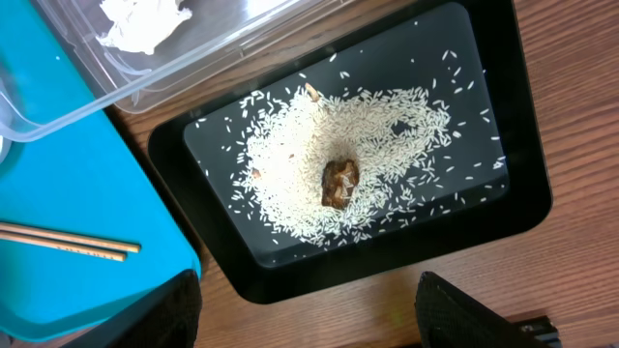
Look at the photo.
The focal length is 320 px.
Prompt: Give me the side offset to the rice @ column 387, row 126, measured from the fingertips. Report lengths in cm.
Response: right by 6.4cm

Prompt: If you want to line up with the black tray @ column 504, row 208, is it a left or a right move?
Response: right

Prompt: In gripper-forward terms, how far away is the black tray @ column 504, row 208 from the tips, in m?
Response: 0.160m

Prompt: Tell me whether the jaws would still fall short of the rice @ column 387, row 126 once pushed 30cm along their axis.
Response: nope

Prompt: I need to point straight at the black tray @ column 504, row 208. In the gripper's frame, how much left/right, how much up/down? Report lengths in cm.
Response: right by 16.9cm, then down by 6.8cm

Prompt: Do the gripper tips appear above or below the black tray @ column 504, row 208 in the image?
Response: below

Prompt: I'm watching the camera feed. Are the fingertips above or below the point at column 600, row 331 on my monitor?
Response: above

